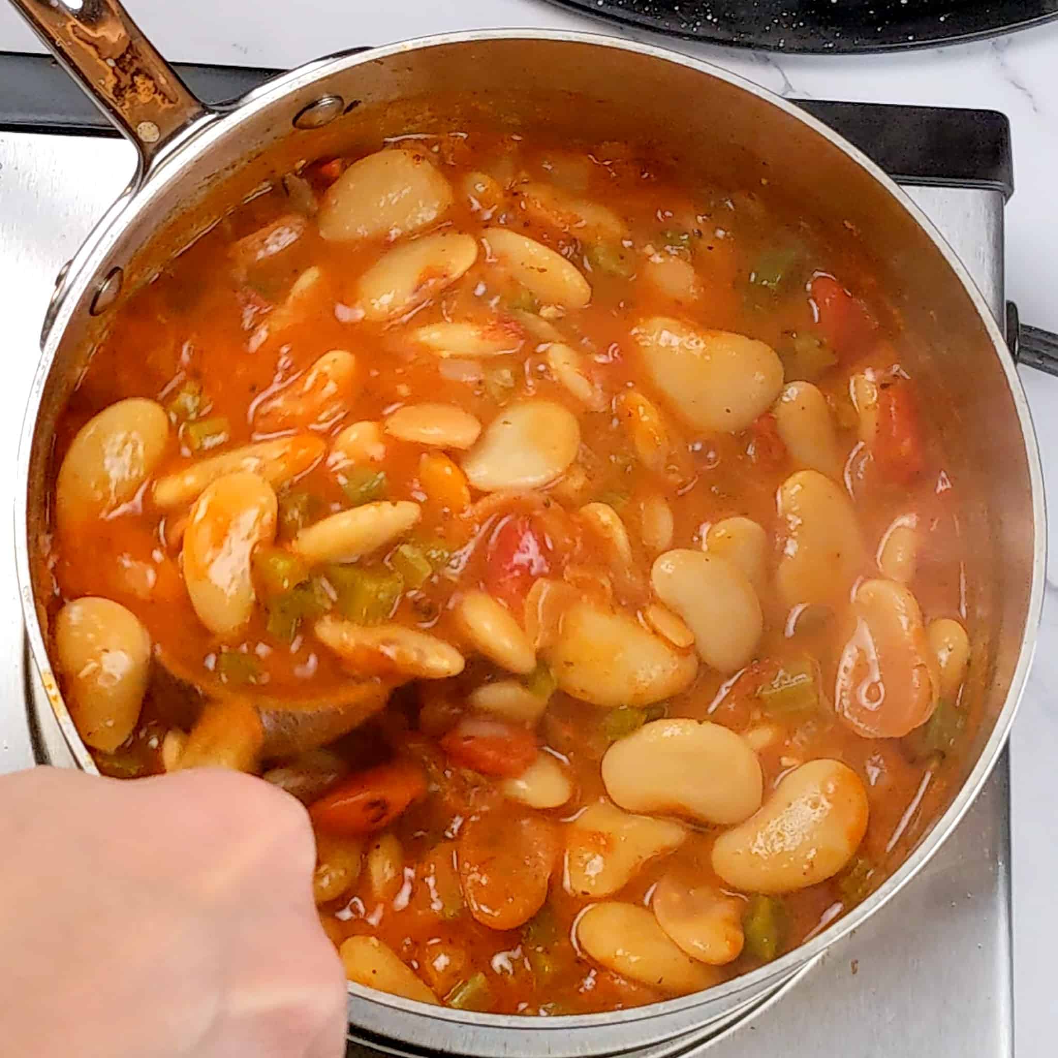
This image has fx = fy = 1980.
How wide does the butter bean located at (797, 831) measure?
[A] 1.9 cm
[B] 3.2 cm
A

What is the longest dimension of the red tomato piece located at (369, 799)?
2.2 cm

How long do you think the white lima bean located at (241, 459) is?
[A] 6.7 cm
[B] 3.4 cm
B

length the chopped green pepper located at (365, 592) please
1.5 cm

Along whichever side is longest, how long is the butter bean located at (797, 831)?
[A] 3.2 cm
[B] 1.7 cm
A

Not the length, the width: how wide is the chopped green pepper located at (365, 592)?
1.1 cm

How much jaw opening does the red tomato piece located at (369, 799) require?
1.1 cm

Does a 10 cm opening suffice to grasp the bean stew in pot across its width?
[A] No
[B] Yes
A

